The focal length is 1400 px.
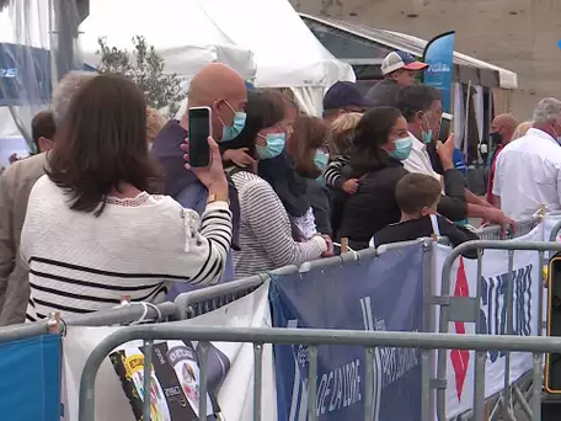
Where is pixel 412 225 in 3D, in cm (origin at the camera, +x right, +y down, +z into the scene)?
(68, 8, 722)

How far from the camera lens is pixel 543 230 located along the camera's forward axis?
354 inches

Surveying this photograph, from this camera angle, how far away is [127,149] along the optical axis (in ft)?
13.4

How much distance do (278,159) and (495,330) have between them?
5.98ft

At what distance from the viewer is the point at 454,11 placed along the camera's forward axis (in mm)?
40476

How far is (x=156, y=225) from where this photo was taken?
4.01 metres

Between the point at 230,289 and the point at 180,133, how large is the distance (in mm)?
810

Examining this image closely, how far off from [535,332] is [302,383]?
3217mm

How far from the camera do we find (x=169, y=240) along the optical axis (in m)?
4.01

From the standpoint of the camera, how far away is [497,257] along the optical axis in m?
7.43

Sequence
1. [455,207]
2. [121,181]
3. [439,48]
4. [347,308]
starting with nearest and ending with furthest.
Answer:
[121,181], [347,308], [455,207], [439,48]

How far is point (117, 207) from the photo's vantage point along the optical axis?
159 inches

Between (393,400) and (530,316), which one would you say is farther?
(530,316)

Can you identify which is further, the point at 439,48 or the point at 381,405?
the point at 439,48

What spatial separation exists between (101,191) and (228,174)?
1615 mm

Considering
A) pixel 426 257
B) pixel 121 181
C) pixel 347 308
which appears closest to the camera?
pixel 121 181

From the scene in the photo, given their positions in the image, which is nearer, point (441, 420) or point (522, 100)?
point (441, 420)

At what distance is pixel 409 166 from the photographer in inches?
323

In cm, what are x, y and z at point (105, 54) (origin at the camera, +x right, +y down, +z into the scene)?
(-193, -171, 1539)

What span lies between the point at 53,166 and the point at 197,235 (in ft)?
1.57

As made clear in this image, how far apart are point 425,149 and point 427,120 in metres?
0.37

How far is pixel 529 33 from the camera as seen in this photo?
130 feet

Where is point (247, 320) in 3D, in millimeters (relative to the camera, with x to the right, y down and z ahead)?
(-111, 373, 4745)
